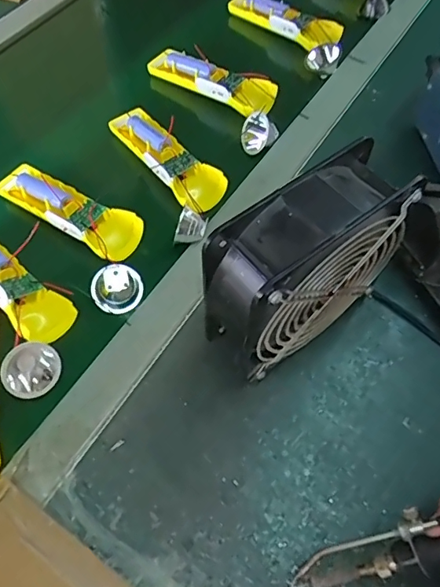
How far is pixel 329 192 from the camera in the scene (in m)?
0.309

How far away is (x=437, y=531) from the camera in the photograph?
0.300 metres

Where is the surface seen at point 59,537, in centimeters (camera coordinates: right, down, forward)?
(-10.7, 16.2, 34.0)

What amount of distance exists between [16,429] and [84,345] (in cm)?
8.2

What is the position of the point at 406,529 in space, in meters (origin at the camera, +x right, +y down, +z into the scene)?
(0.108, 0.136, 0.302)

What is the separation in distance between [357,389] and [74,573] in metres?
0.238

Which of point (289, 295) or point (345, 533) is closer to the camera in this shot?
point (289, 295)

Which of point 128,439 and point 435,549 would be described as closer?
point 435,549

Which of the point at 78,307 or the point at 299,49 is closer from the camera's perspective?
the point at 78,307

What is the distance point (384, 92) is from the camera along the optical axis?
1.621 feet

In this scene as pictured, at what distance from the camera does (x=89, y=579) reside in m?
0.328

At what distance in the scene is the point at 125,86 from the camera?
0.728 m

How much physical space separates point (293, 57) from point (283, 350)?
0.377 metres

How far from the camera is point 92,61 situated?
71.0cm

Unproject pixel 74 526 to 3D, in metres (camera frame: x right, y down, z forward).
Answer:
(-0.099, 0.158, 0.346)

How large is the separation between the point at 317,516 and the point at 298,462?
0.121 ft

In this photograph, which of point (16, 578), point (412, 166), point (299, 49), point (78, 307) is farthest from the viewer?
point (299, 49)

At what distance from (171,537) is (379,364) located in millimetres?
204

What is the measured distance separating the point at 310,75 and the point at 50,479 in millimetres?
482

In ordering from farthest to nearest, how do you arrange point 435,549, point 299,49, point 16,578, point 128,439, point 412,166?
point 299,49 > point 412,166 > point 128,439 > point 16,578 > point 435,549

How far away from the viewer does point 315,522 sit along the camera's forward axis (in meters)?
0.355

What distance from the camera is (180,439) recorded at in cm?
37.9

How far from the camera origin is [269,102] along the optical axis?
1.744ft
